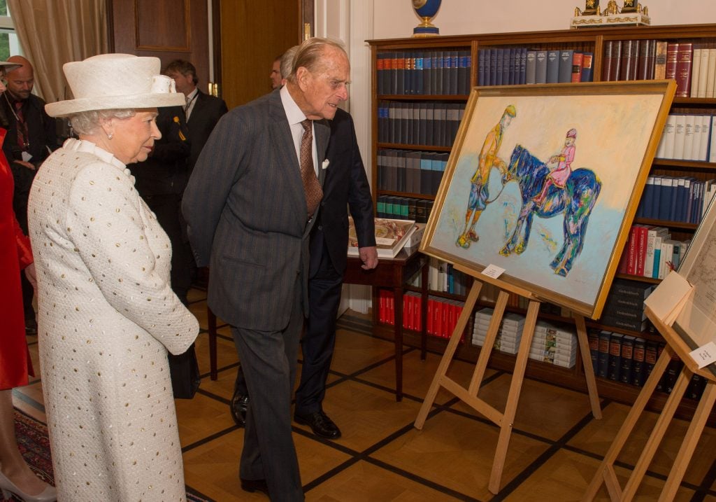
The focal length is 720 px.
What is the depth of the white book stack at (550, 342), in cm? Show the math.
Edge pixels: (532, 340), (577, 351)
Real span ≈ 25.5 cm
Span in pixels = sqrt((577 - 532)^2 + (351 - 340)^2) = 46 px
Distance from the camera = focal length * real span / span in pixels = 720 * 25.5 / 46 = 399.1 cm
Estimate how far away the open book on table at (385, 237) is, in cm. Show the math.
Edge pixels: (349, 225), (416, 228)
Real span ≈ 34.3 cm
Span in pixels = sqrt((416 - 349)^2 + (228 - 225)^2) = 67 px
Distance from the camera = focal length * real span / span in pixels = 720 * 34.3 / 67 = 368.6 cm
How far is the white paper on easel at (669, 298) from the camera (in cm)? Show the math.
Edge pixels: (675, 271), (647, 317)
Real span ≈ 17.3 cm
Span in pixels = sqrt((675 - 647)^2 + (317 - 271)^2) = 54 px
Distance from the camera = focal length * real span / span in pixels = 720 * 17.3 / 54 = 230.7 cm
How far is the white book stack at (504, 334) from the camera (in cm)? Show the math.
Edge pixels: (473, 325), (521, 335)
Real span ≈ 28.4 cm
Span in pixels = sqrt((521 - 473)^2 + (335 - 325)^2) = 49 px
Distance from the camera = focal length * real span / span in pixels = 720 * 28.4 / 49 = 417.3 cm
